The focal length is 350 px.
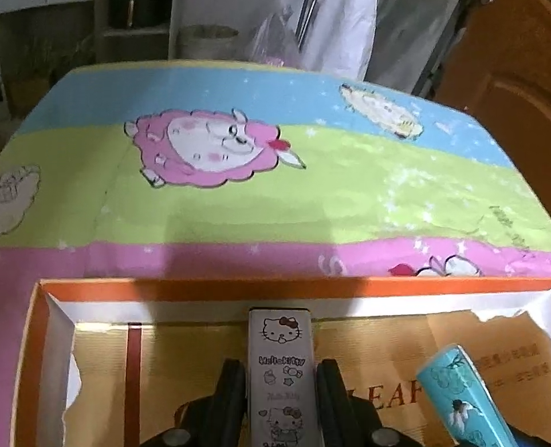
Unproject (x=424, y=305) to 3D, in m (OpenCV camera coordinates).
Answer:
(0.077, 0.040, 0.166)

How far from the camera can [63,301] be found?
0.403 feet

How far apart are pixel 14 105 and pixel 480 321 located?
1.88m

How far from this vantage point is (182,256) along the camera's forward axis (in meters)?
0.18

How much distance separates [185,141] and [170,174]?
0.04m

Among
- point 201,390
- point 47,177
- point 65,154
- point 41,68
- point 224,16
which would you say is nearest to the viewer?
point 201,390

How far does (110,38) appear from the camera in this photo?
1244 millimetres

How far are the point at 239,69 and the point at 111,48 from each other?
1295 mm

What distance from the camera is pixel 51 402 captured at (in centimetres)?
10.2

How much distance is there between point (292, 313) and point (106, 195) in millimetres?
139

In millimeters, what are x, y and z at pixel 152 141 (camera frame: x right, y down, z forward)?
(-90, -62, 243)

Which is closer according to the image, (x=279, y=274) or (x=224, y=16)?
(x=279, y=274)

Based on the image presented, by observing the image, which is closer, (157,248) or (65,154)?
(157,248)

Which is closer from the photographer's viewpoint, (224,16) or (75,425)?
(75,425)

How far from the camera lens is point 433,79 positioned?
0.98 m

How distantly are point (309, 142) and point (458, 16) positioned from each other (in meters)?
0.95

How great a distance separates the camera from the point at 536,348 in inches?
6.64

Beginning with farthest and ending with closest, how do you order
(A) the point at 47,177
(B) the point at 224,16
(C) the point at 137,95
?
(B) the point at 224,16, (C) the point at 137,95, (A) the point at 47,177

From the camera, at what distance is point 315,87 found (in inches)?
14.00

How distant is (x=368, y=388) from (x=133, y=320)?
0.11 meters

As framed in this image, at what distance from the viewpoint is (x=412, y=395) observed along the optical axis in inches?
5.49

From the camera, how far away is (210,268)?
0.570ft

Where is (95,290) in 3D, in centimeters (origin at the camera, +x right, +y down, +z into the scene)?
(-7.0, 2.4, 12.2)
